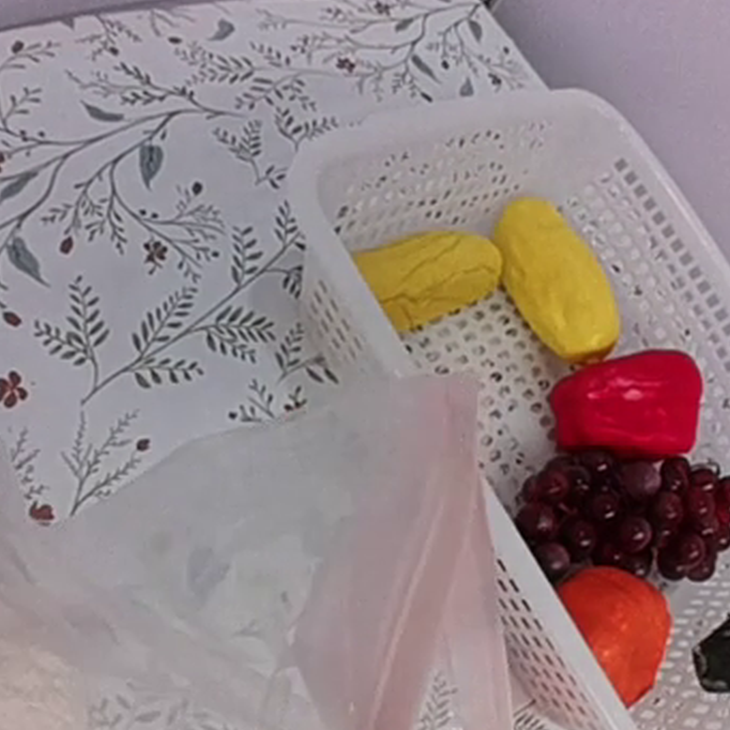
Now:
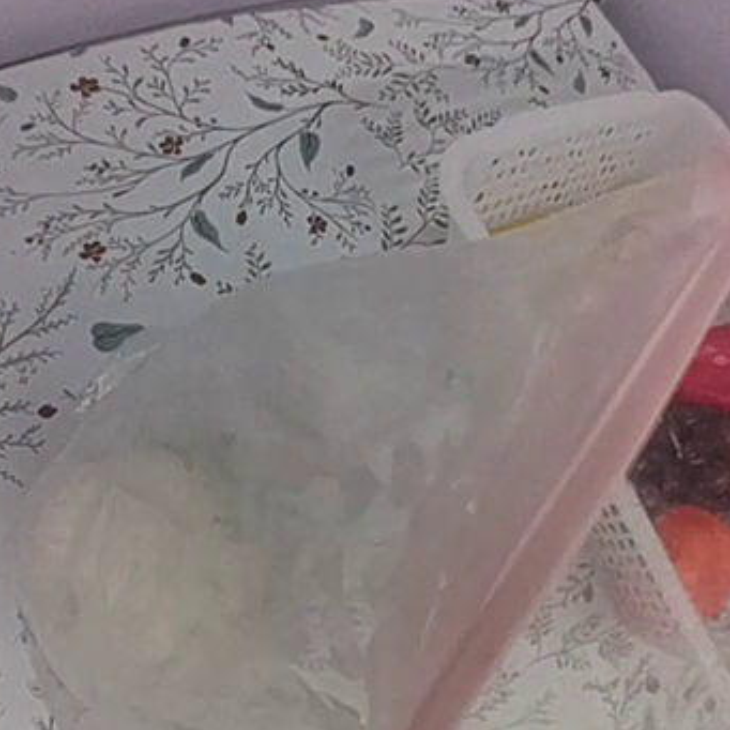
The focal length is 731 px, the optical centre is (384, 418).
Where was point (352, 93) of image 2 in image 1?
[204, 100]
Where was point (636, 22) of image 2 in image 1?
[532, 26]
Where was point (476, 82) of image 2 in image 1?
[349, 88]
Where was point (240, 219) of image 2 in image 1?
[65, 247]
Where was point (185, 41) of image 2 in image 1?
[17, 46]
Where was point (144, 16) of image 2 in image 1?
out of view
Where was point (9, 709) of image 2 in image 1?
out of view
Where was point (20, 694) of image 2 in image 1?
out of view
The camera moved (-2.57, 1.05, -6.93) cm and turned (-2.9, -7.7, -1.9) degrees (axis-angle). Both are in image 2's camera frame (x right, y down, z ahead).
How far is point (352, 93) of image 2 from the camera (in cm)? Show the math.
Same point in image 1: (204, 100)
Lens distortion: too large to triangulate
Depth by eye ~ 48.3 cm
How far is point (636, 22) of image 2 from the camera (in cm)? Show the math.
Same point in image 1: (532, 26)
Lens distortion: too large to triangulate
Depth by eye ~ 64.9 cm
